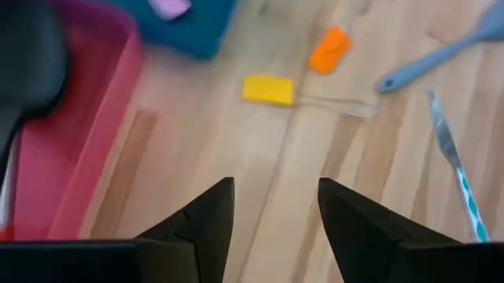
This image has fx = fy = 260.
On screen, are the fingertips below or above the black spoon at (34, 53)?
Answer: below
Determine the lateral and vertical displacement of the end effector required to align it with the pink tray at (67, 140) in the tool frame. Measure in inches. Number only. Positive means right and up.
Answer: [-7.9, -1.2]
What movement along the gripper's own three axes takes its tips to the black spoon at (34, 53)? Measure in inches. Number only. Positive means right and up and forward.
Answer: [-8.1, 2.1, 5.6]
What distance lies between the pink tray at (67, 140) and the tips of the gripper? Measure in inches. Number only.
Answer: 9.9
